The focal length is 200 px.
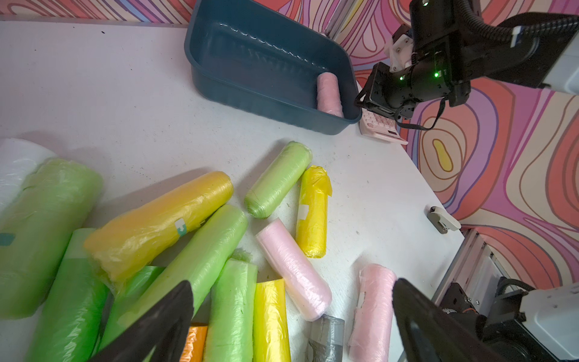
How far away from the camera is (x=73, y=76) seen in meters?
0.295

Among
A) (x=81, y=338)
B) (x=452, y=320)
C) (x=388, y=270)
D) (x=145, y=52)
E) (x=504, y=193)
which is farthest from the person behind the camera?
(x=504, y=193)

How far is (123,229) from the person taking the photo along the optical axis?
19.3 centimetres

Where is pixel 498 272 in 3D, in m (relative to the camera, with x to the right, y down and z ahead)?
(0.548, 0.233, 0.532)

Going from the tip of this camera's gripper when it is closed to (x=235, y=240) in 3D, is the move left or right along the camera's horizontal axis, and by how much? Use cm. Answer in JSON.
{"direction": "left", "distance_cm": 7.1}

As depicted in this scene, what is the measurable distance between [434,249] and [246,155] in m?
0.464

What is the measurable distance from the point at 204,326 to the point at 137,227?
0.396 feet

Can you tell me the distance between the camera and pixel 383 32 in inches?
23.14

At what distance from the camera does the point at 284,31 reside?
1.600 feet

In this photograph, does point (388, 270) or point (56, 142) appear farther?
point (388, 270)

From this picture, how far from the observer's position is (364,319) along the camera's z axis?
304mm

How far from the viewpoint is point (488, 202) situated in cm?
52.6

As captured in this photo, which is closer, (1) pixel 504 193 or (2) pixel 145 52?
(2) pixel 145 52

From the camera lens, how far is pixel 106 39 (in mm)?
339

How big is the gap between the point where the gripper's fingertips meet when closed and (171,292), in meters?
0.051

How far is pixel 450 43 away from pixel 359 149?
258 mm

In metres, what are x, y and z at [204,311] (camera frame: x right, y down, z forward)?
(-0.106, 0.154, 0.249)

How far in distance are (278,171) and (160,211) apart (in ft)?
0.545

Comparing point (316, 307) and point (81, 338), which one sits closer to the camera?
point (81, 338)

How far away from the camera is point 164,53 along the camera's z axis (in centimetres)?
37.5

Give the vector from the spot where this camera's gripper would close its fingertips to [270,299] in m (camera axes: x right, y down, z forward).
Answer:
(-0.025, 0.089, 0.153)

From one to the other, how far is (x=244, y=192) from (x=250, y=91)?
0.513 ft

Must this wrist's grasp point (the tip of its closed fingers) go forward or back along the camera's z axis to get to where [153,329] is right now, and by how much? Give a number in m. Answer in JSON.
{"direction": "back", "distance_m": 0.025}

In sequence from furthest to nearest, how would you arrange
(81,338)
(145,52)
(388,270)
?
1. (145,52)
2. (388,270)
3. (81,338)

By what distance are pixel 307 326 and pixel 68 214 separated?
1.024 feet

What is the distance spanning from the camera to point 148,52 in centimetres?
36.2

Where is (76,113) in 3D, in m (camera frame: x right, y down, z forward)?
(-0.294, -0.083, 0.277)
